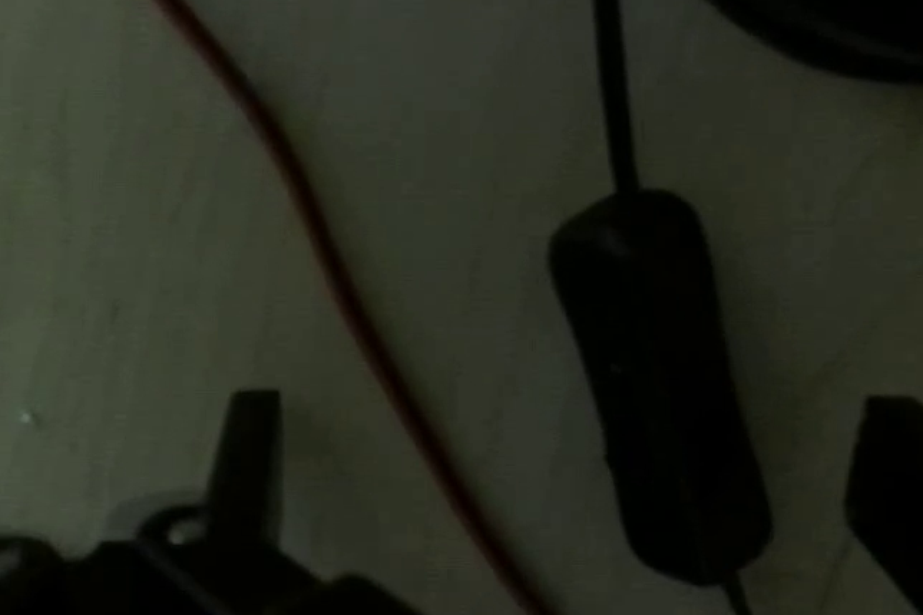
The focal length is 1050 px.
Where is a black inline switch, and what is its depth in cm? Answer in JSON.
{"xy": [629, 253], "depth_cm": 14.5}
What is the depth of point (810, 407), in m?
0.171
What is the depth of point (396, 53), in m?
0.152
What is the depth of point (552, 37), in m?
0.153
